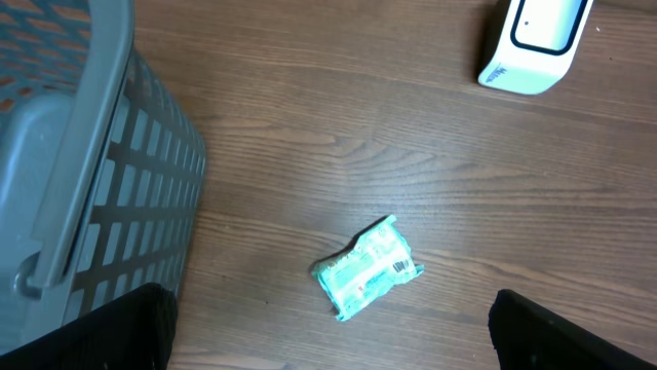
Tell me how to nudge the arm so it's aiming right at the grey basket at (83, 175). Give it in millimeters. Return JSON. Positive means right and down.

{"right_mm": -100, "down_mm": -17}

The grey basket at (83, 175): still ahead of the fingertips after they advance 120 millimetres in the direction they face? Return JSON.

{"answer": false}

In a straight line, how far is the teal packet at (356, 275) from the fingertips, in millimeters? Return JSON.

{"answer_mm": 297}

